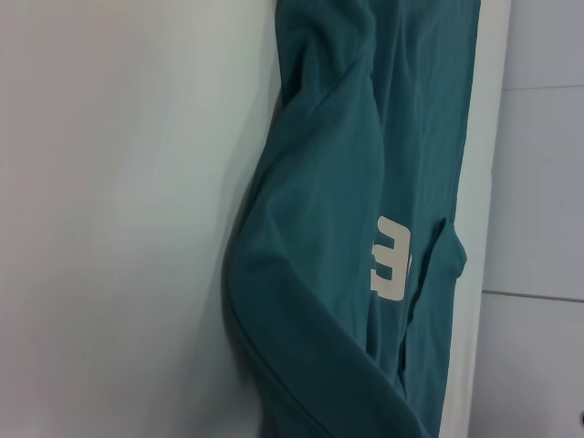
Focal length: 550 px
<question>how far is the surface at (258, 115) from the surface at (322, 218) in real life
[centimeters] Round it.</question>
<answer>5 cm or so.</answer>
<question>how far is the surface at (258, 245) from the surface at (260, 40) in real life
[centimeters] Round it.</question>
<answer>8 cm or so.</answer>
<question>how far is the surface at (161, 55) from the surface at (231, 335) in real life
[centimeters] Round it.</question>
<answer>10 cm or so.</answer>
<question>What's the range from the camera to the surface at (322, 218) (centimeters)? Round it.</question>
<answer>Roughly 24 cm.</answer>
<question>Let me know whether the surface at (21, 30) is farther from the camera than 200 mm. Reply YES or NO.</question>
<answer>NO</answer>
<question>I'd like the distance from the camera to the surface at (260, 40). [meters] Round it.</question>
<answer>It's 0.22 m away.</answer>
